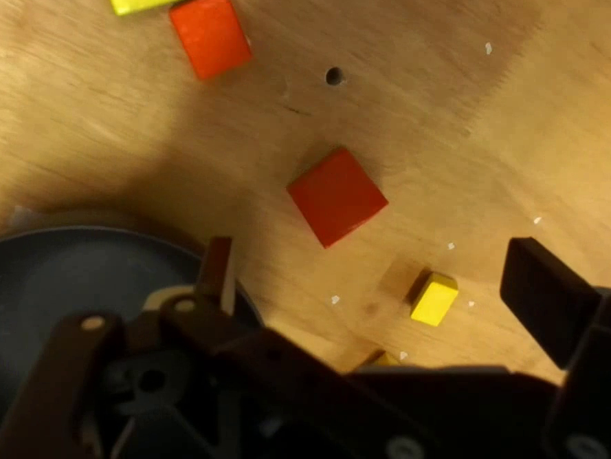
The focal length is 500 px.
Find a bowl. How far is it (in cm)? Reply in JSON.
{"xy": [47, 260], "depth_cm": 26.8}
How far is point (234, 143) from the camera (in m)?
0.268
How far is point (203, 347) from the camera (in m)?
0.098
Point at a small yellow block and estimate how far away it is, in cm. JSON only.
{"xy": [434, 299], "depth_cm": 31.2}
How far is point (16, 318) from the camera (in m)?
0.279
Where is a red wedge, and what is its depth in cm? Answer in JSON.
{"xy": [337, 197], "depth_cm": 26.4}
